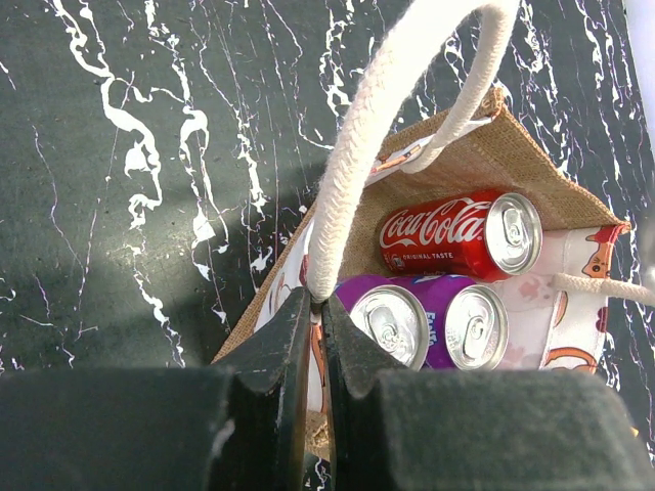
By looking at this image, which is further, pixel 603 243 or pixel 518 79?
pixel 518 79

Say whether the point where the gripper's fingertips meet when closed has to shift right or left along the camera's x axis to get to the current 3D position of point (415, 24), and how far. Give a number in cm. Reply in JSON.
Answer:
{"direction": "right", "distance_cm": 2.0}

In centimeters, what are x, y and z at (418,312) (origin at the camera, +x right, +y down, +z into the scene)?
(5.3, 3.5, 21.8)

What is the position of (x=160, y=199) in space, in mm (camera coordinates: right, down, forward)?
(-107, -32, 267)

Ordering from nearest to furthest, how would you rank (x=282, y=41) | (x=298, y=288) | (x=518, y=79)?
(x=298, y=288) < (x=282, y=41) < (x=518, y=79)

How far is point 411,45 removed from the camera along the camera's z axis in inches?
3.07

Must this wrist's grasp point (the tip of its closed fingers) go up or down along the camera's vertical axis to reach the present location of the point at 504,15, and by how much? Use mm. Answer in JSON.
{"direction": "up", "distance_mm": 83}

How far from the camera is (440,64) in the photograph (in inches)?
15.75

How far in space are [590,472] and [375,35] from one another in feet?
1.303

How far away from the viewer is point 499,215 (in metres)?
0.250

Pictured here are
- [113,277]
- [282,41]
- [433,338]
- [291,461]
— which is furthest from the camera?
[282,41]

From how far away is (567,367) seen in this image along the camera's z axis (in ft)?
0.767

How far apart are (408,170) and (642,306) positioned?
1.745 feet

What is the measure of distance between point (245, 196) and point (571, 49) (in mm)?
491

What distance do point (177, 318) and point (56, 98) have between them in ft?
0.511

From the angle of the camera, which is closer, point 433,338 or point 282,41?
point 433,338

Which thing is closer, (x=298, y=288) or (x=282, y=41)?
(x=298, y=288)

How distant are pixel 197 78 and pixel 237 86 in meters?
0.030

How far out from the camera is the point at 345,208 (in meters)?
0.097

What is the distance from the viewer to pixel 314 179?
323 mm

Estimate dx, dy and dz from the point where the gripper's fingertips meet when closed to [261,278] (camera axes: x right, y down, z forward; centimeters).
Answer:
(-4.1, 0.4, 14.7)

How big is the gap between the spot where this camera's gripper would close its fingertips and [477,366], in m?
0.137

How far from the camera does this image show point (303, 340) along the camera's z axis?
0.107 m

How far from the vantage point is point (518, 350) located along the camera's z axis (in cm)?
25.9

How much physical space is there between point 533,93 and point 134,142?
442 mm

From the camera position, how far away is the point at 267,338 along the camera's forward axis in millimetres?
98

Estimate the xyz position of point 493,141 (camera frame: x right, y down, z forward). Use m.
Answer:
(0.096, -0.059, 0.219)
